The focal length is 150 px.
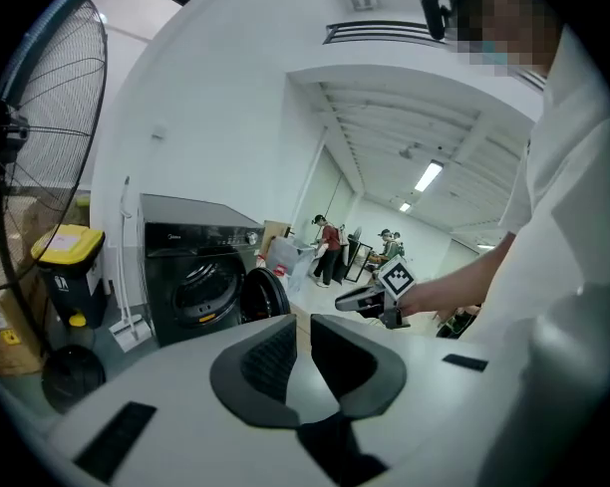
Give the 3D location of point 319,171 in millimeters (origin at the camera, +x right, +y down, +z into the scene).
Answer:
(277, -1376, 2714)

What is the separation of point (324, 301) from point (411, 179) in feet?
10.311

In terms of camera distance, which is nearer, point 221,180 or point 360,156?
point 221,180

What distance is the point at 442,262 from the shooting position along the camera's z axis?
4.109m

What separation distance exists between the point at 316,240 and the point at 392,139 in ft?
9.442

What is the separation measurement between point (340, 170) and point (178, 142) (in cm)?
343.1

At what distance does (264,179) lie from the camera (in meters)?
1.634

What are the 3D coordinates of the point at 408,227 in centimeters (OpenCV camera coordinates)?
(354.8, -55.6, 458.5)

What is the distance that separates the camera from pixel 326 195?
3390 millimetres

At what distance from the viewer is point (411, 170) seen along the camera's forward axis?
2.451 metres

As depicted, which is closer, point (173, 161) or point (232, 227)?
point (232, 227)

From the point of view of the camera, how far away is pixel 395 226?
4745 mm

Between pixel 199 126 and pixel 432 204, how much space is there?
4898 millimetres

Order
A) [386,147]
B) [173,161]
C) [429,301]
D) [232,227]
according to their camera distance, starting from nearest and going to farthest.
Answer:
[429,301] → [232,227] → [173,161] → [386,147]

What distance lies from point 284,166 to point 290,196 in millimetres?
473

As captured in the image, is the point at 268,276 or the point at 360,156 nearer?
the point at 268,276

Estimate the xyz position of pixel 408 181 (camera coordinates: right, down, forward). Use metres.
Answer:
(2.385, -1.437, 2.952)

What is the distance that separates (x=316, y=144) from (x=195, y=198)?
1910 mm

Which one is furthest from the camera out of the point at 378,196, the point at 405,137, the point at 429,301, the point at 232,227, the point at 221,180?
the point at 378,196

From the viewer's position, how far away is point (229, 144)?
3.634 feet

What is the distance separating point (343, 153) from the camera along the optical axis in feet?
9.403

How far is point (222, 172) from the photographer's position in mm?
1181

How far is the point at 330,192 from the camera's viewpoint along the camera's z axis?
11.543 ft
